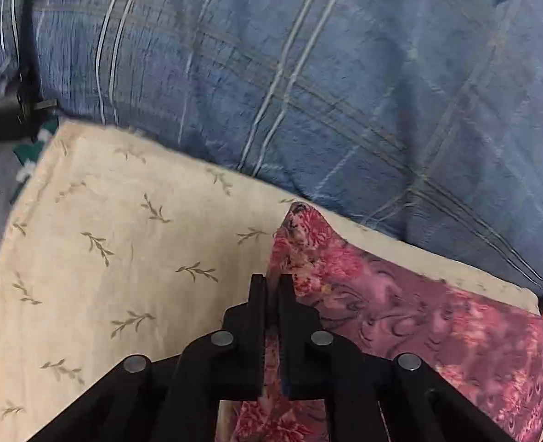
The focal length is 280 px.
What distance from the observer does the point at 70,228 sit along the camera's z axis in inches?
5.11

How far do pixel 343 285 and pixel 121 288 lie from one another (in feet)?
0.411

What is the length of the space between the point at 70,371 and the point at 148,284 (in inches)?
2.66

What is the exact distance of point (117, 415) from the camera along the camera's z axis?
4.8cm

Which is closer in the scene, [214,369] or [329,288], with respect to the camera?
[214,369]

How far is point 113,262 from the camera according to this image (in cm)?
13.4

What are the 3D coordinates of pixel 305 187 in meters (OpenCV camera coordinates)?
(0.026, -0.026, 0.220)

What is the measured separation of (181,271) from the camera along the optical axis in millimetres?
147

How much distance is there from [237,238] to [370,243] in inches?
4.59

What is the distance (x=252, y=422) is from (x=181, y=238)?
107 mm

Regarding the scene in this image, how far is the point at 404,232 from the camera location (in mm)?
251

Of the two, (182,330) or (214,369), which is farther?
(182,330)

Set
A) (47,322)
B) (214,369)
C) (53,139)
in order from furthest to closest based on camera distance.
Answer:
(53,139), (47,322), (214,369)

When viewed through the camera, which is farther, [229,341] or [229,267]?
[229,267]

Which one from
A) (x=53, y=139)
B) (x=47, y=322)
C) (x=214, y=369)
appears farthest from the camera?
(x=53, y=139)

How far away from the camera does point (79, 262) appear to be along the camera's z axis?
0.412ft

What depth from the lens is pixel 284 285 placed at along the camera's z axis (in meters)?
0.113

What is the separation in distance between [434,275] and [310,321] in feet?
0.685

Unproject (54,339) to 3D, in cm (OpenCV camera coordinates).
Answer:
(-11.1, 6.2, 10.5)

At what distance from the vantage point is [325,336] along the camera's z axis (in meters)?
0.077

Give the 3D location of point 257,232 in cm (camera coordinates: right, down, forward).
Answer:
(-0.9, 0.7, 17.7)

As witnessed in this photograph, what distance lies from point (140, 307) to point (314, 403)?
0.104 metres

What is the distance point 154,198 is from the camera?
0.519 feet
